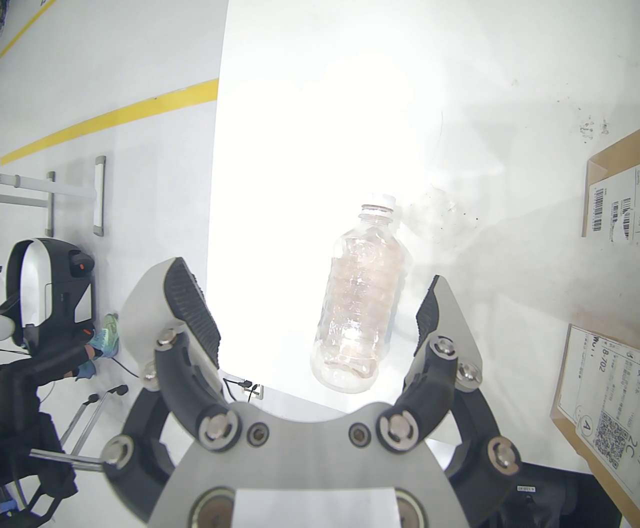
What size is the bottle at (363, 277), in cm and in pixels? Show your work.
Actual span: about 18.1 cm
Opposite edges: (340, 391), (381, 195)
Apparent span = sqrt((381 - 340)^2 + (391 - 195)^2) = 200 px
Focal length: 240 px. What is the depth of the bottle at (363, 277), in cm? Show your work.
Distance = focal length * actual span / apparent span = 240 * 18.1 / 200 = 21.7 cm
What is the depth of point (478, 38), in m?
0.207
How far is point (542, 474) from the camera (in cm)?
20.4
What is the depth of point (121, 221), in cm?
131.3
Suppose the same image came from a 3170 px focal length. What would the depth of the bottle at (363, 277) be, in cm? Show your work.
Distance = focal length * actual span / apparent span = 3170 * 18.1 / 200 = 286.9 cm
